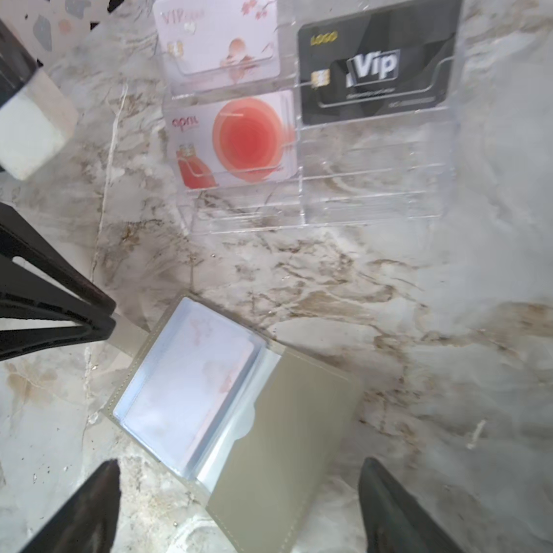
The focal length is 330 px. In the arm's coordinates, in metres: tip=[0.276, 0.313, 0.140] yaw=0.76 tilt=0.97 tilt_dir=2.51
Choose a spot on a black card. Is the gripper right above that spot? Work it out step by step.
Black card: pixel (378, 57)
Where the gripper would land: (284, 477)
Gap right in the picture ≈ 0.080 m
Gap up in the picture ≈ 0.218 m
Picture right, in the arm's axes = (cos(yaw), sin(yaw)) = (cos(0.76), sin(0.76)) = (0.725, 0.689)
Picture up, in the arm's axes = (-sin(yaw), cos(yaw)) = (-0.689, 0.725)
Move = gap right * picture right + gap up * picture up = 0.080 * (0.725, 0.689) + 0.218 * (-0.689, 0.725) = (-0.092, 0.213) m
New position = tip + move = (0.276, 0.313) + (-0.092, 0.213) = (0.184, 0.526) m
Length of the move = sqrt((-0.092)^2 + 0.213^2) = 0.232 m
Lined up (within 0.02 m)? 0.232 >= 0.02, so no
